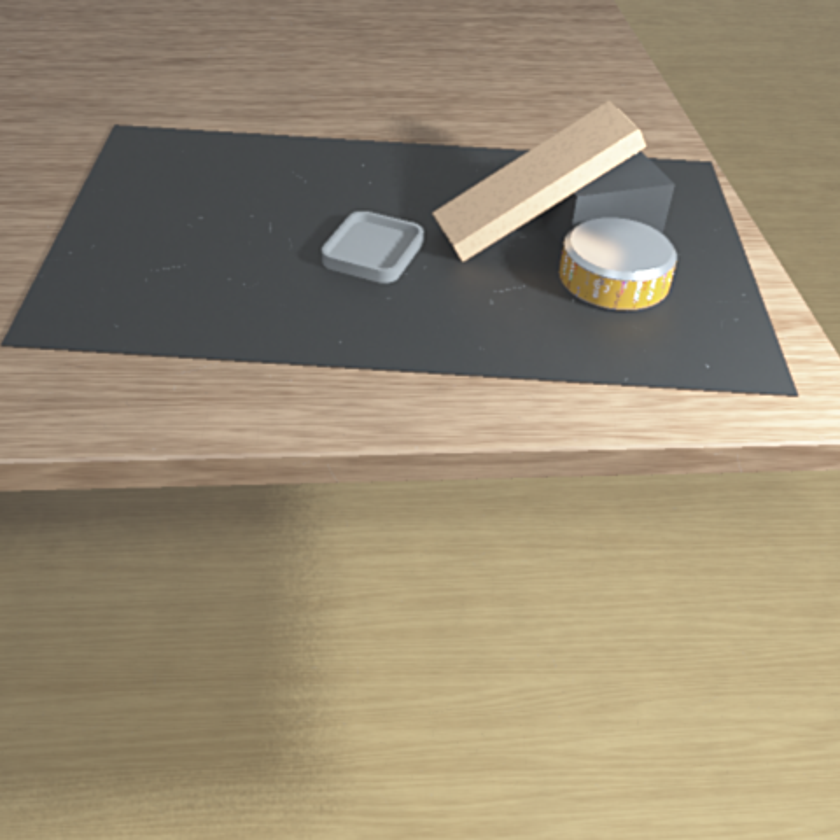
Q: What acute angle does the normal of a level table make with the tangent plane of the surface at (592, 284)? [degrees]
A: 0 degrees.
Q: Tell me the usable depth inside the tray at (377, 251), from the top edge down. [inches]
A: 0.3 inches.
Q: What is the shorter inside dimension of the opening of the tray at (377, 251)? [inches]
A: 2.3 inches.
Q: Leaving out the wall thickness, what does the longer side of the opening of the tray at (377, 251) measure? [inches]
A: 2.7 inches.
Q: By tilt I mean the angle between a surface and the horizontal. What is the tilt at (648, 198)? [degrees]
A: 90 degrees.
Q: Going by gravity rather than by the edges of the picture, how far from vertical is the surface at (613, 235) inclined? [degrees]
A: 90 degrees.
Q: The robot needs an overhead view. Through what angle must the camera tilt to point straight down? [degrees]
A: 49 degrees.
